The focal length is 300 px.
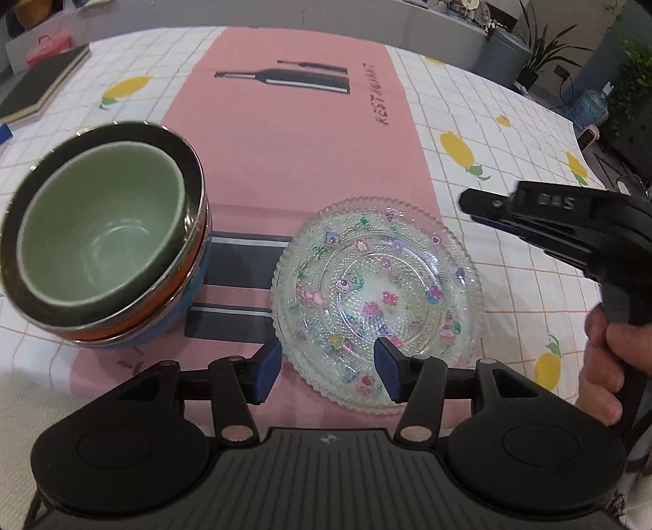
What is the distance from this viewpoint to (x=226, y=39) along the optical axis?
0.345m

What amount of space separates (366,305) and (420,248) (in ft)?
0.205

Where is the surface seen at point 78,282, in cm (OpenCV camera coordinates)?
(-13.3, 0.5, 12.3)

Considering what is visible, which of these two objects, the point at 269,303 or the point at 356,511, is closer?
the point at 356,511

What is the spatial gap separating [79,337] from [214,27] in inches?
20.76

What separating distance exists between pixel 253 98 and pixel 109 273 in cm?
24.3

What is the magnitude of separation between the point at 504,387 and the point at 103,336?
15.0 centimetres

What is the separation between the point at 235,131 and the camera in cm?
25.8

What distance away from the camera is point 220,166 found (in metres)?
0.237

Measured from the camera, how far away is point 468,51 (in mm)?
1220

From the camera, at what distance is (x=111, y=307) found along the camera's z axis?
0.096 m

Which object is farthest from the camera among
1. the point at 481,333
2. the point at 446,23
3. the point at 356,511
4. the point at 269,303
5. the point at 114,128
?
the point at 446,23

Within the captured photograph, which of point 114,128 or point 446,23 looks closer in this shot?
point 114,128

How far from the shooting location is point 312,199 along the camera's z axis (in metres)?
0.241

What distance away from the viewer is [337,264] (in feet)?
0.670

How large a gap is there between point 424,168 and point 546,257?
0.569 feet

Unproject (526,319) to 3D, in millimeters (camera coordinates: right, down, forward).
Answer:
(187, 44, 238)

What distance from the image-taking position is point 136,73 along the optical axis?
0.281 metres

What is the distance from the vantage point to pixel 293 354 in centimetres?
17.7

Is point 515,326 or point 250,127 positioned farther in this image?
point 250,127

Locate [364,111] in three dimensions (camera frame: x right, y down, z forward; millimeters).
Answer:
(42, -181, 307)

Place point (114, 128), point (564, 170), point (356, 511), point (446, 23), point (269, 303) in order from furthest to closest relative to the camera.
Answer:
point (446, 23), point (564, 170), point (269, 303), point (114, 128), point (356, 511)

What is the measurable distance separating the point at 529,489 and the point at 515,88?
196.9cm
